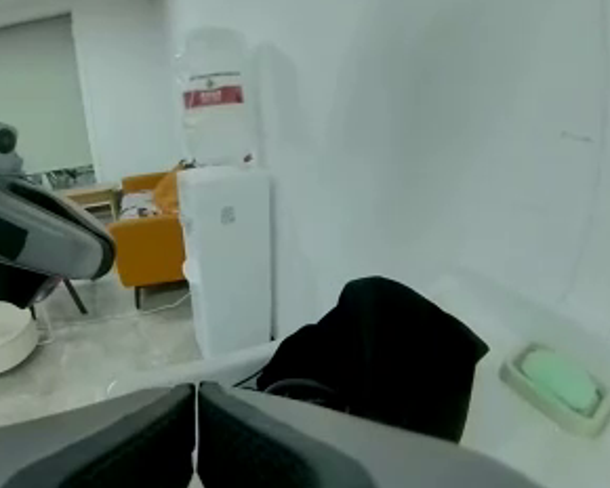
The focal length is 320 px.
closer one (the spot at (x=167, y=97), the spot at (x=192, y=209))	the spot at (x=192, y=209)
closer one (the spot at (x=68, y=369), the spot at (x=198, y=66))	the spot at (x=198, y=66)
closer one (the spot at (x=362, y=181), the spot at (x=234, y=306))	the spot at (x=362, y=181)
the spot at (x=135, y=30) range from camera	106.9 in
